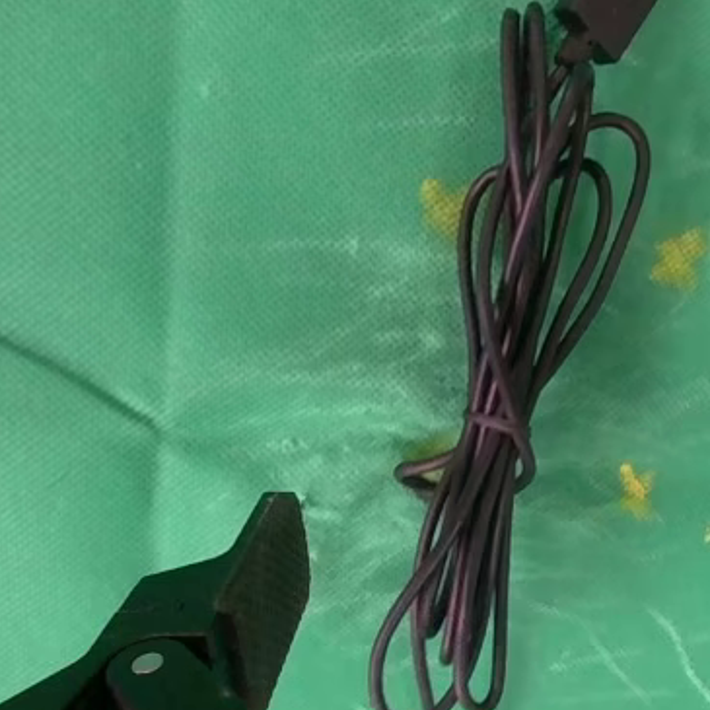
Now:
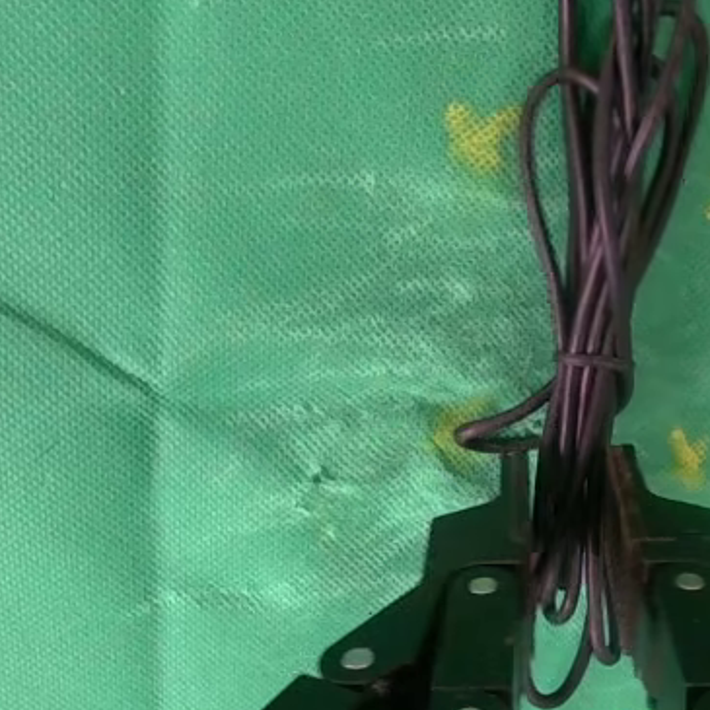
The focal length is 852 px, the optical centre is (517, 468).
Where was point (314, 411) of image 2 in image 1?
[300, 445]
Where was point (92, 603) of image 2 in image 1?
[93, 619]
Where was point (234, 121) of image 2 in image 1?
[235, 193]
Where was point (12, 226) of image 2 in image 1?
[37, 281]
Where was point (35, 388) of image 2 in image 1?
[51, 423]
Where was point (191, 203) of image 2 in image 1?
[196, 262]
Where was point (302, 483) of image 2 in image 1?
hidden
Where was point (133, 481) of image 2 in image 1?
[135, 507]
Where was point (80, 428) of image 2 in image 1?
[89, 460]
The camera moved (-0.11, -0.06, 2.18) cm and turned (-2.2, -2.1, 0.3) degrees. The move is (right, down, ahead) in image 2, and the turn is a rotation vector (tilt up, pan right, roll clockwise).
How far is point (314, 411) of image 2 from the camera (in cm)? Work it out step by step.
Same point in image 1: (300, 445)
Lens distortion: small
With the camera's turn undone = (300, 445) rotated by (2.2, 2.1, -0.3) degrees = (332, 414)
Shift in x = 332 − 314 = 18 px
Pixels from centre = 332 − 517 = -185 px
Depth = (focal length × move right − pixels from centre × move ahead) ÷ shift = (852 × (-0.11) − (-185) × 2.18) ÷ 18 = (-93.72 − (-403.3)) ÷ 18 = 309.58 ÷ 18 = 17.2 cm
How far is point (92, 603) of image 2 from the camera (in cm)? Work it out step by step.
Same point in image 1: (93, 619)
Lens distortion: small
With the camera's turn undone = (93, 619) rotated by (2.2, 2.1, -0.3) degrees = (134, 585)
Shift in x = 134 − 92 = 42 px
Pixels from centre = 134 − 517 = -383 px
Depth = (focal length × move right − pixels from centre × move ahead) ÷ shift = (852 × (-0.11) − (-383) × 2.18) ÷ 42 = (-93.72 − (-834.94)) ÷ 42 = 741.22 ÷ 42 = 17.6 cm
